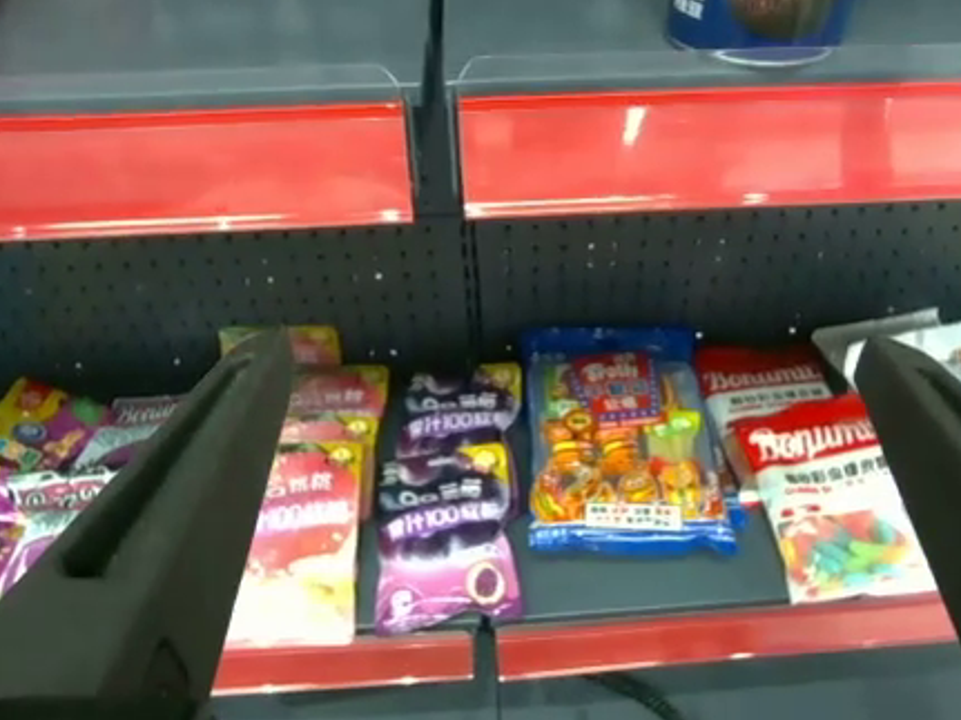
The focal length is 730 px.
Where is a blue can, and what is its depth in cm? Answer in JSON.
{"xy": [756, 18], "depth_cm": 24.0}
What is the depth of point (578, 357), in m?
0.672
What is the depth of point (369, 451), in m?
0.618
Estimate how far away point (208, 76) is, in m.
0.235
